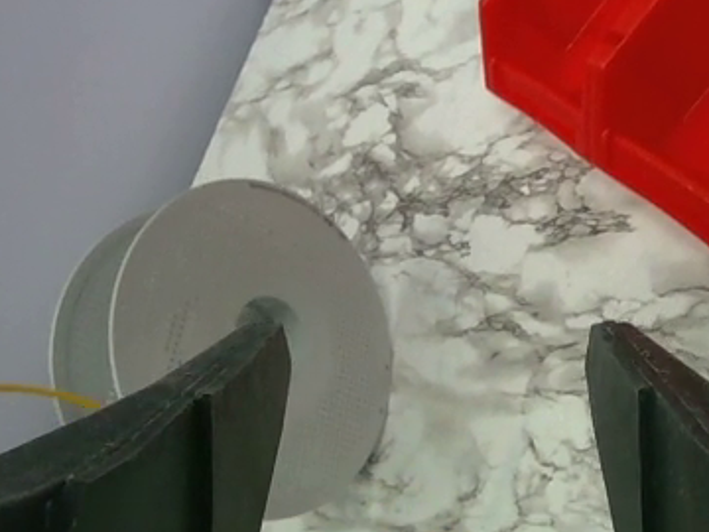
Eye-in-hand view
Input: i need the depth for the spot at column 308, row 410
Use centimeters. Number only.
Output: 47.7
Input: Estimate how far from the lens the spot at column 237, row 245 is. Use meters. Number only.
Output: 0.467
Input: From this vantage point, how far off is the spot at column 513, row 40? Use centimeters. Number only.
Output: 49.9
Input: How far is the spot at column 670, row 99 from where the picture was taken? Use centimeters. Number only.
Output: 41.3
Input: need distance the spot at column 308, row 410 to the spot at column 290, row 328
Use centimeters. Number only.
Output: 5.1
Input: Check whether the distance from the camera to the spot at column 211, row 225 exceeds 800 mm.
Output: No
